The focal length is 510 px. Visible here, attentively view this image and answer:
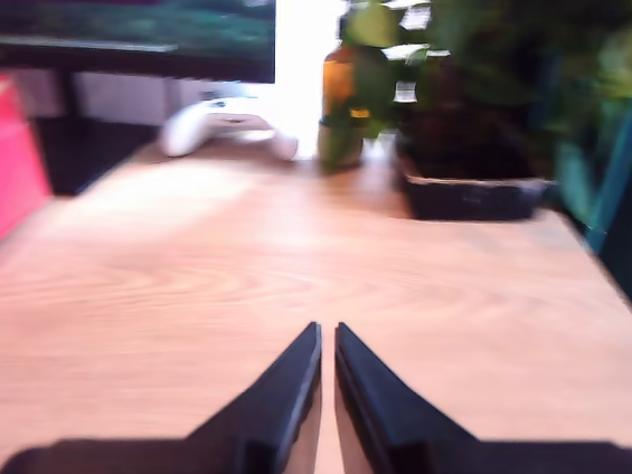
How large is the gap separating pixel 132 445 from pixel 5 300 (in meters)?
0.352

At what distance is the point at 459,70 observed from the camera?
0.437 m

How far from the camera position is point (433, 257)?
40.5 centimetres

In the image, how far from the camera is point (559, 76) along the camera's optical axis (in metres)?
0.375

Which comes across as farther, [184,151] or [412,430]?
[184,151]

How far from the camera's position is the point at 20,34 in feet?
1.460

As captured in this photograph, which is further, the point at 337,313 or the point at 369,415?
the point at 337,313

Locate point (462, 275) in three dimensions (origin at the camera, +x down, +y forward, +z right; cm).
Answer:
(2.9, 38.6, 11.1)

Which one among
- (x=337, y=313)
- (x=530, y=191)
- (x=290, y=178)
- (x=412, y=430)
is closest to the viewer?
(x=412, y=430)

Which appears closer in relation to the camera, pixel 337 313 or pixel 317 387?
pixel 317 387

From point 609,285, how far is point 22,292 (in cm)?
42.2

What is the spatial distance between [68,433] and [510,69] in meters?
0.404

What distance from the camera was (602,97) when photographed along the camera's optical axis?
14.94 inches

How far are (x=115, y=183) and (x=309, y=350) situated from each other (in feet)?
1.454

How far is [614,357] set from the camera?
0.318 metres

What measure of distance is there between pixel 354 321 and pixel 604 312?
0.175 metres

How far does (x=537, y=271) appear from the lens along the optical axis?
0.392m

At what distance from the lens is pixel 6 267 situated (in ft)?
1.254

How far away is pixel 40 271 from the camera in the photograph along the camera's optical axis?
1.244 ft

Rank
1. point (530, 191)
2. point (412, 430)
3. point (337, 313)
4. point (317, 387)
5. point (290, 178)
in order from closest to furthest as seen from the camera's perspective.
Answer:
1. point (412, 430)
2. point (317, 387)
3. point (337, 313)
4. point (530, 191)
5. point (290, 178)

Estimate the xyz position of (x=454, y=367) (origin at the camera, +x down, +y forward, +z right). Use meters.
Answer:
(0.078, 0.308, 0.083)

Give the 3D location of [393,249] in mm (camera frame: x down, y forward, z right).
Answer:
(10, 413, 63)

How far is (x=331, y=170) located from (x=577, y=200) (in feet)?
0.792
